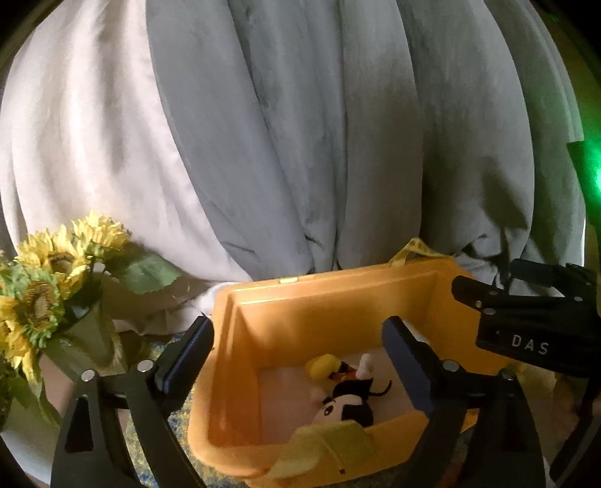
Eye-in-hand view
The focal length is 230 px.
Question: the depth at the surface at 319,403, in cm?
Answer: Approximately 23.5 cm.

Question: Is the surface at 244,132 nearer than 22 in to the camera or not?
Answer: Yes.

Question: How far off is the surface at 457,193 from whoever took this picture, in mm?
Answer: Approximately 280 mm.

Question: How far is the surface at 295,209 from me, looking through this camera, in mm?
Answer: Approximately 293 mm.

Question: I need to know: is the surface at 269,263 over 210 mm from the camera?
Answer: Yes.

